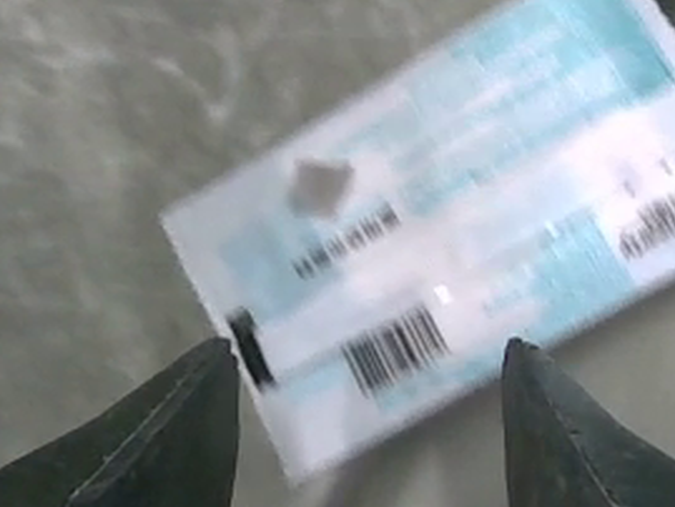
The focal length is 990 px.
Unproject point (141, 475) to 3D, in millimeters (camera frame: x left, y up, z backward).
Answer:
(19, -22, -98)

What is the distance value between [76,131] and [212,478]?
14.1 centimetres

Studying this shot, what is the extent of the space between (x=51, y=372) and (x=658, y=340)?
143 mm

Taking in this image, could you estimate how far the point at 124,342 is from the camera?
0.240 meters

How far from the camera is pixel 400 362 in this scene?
0.184 m

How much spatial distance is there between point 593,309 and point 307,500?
0.065 meters

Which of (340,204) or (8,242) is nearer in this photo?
(340,204)

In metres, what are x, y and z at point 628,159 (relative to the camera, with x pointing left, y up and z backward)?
(-0.053, 0.017, -0.176)

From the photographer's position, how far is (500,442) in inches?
8.37

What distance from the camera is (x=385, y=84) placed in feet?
0.623

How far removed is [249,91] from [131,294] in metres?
0.056

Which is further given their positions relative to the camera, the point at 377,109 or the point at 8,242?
the point at 8,242

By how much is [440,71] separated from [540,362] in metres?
0.075

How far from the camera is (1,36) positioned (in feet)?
0.850

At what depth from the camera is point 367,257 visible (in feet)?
0.616

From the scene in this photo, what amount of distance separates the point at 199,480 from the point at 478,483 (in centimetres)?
10.3

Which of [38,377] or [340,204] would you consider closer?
[340,204]

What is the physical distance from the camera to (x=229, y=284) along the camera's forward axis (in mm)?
195

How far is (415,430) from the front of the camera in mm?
218

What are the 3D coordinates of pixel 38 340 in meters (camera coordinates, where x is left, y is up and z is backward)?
(0.073, -0.021, -0.247)

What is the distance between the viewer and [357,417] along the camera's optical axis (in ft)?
0.607
